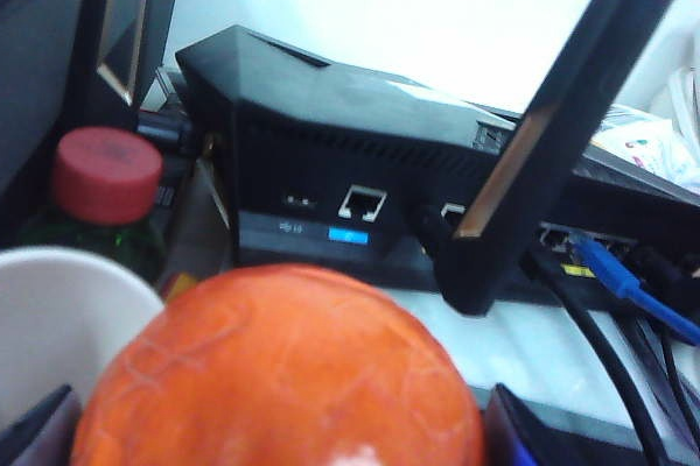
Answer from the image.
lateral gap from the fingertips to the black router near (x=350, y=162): Right 13 millimetres.
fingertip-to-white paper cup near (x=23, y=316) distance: 68 millimetres.
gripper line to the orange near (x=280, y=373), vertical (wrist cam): Up 18 millimetres.
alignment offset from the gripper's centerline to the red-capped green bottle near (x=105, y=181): Left 55 millimetres, then up 6 millimetres.
